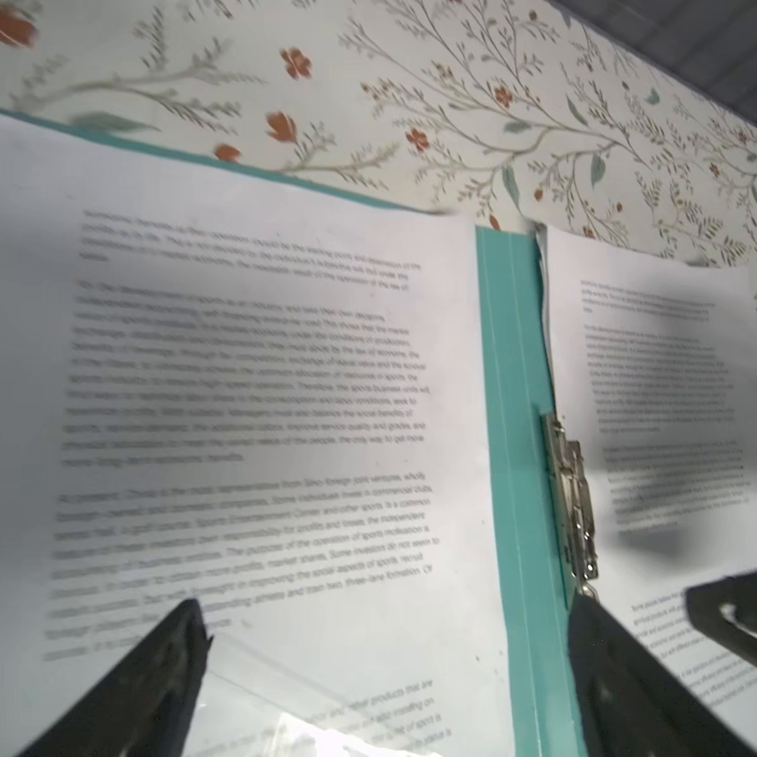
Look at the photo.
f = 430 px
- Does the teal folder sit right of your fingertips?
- yes
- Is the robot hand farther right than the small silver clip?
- no
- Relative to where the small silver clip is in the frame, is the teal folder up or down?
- down
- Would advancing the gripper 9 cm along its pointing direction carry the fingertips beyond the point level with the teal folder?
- yes
